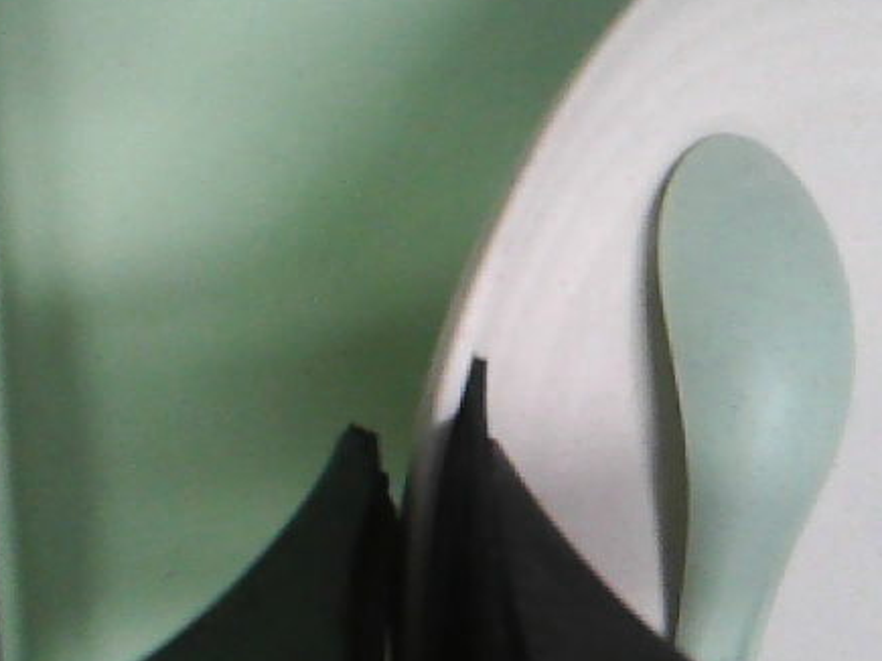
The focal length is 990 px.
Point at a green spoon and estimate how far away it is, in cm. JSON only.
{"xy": [749, 266], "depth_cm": 17.7}
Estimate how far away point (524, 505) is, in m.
0.101
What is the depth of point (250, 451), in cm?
18.6
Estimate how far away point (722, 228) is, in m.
0.175
